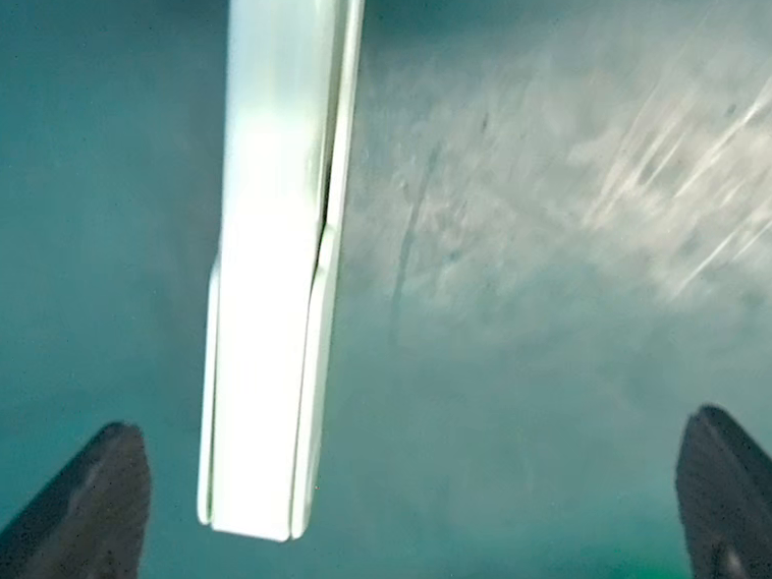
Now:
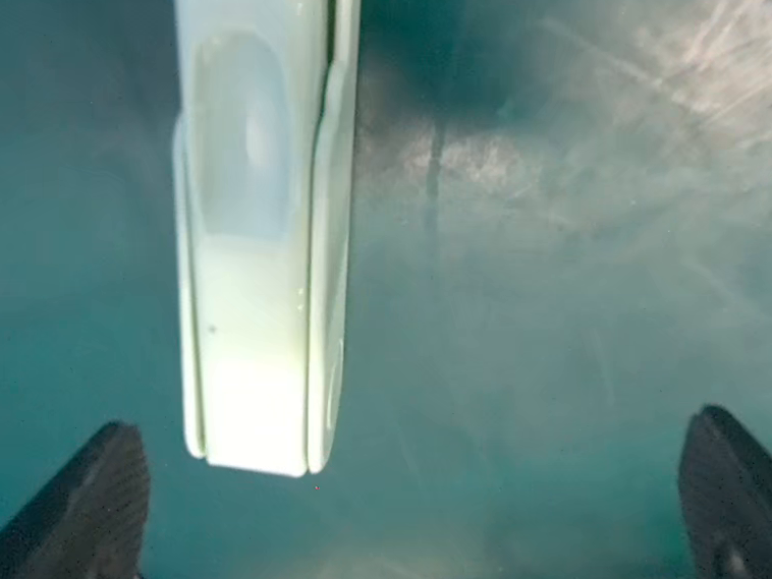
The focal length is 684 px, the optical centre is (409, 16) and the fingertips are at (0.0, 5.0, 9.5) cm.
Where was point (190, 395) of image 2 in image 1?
[205, 472]
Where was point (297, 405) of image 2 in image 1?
[286, 483]
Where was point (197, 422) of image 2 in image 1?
[207, 495]
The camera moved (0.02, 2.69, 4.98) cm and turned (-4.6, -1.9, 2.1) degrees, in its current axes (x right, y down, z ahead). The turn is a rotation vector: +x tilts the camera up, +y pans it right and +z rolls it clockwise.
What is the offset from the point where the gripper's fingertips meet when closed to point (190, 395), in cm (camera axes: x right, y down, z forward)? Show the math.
In image 1: (205, 472)
Lens distortion: small
Corrected for the turn = (205, 472) rotated by (4.6, 1.9, -2.1) degrees = (253, 399)
Disparity in x = 253 - 190 = 63 px
Pixels from centre = 253 - 409 = -156 px
Depth = (focal length · move right - pixels from centre · move ahead) / disparity = (684 · 0.02 - (-156) · 4.98) / 63 = (13.68 - (-776.88)) / 63 = 790.56 / 63 = 12.5 cm
Right of the camera ≈ -4.0 cm
Down from the camera ≈ 6.4 cm
Offset = (right, down, depth) - fingertips = (-4.0, 6.4, 12.5) - (0.0, 5.0, 9.5) = (-4.0, 1.4, 3.0) cm
Between the fingers? no
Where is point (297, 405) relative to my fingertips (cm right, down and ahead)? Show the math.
In image 1: (286, 483)
Lens distortion: small
Corrected for the turn = (286, 483) rotated by (4.6, 1.9, -2.1) degrees = (330, 408)
Disparity in x = 330 - 297 = 33 px
Pixels from centre = 330 - 409 = -79 px
Depth = (focal length · move right - pixels from centre · move ahead) / disparity = (684 · 0.02 - (-79) · 4.98) / 33 = (13.68 - (-393.42)) / 33 = 407.1 / 33 = 12.3 cm
Right of the camera ≈ -2.0 cm
Down from the camera ≈ 6.5 cm
Offset = (right, down, depth) - fingertips = (-2.0, 6.5, 12.3) - (0.0, 5.0, 9.5) = (-2.0, 1.5, 2.8) cm
Between the fingers? no
